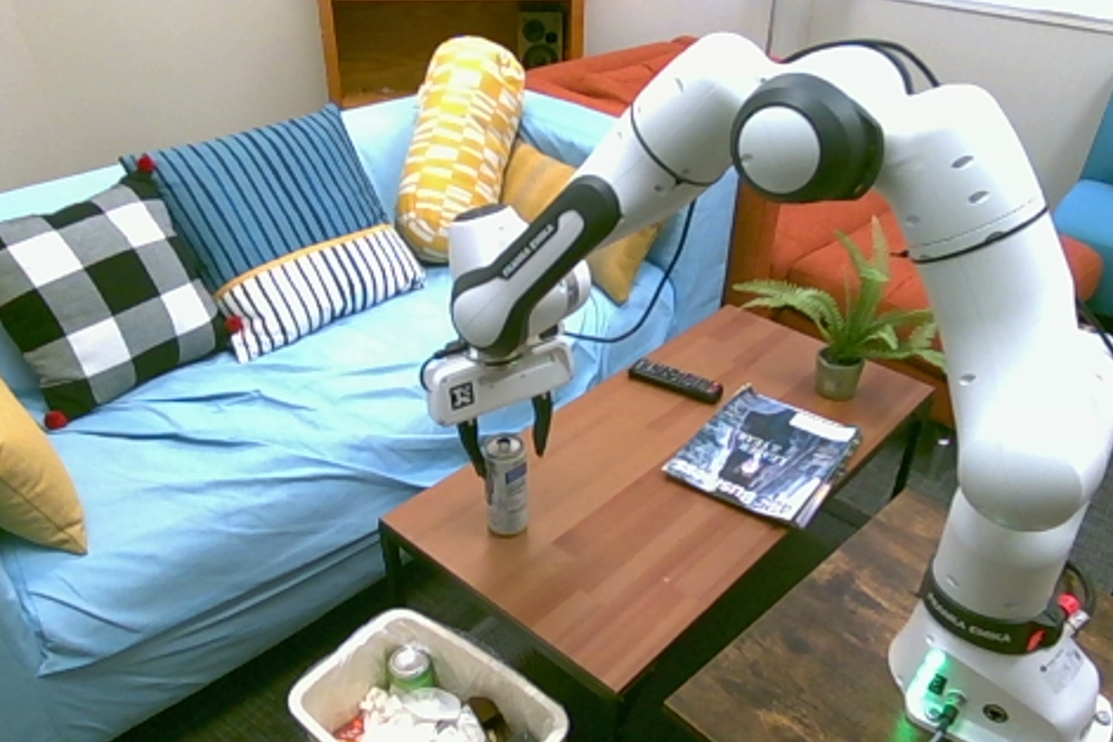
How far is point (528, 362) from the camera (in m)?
1.197
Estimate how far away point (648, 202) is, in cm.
88.9
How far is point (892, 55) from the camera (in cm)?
80.7
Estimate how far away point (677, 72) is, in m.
0.837
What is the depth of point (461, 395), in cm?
116.1
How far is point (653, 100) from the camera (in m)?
0.855
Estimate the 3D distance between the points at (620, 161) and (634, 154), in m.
0.016
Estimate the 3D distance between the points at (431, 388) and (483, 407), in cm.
7.4
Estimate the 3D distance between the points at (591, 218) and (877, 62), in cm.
28.1
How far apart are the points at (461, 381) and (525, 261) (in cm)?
25.9
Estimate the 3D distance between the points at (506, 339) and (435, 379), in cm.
17.7
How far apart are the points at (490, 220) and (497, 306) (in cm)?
14.4
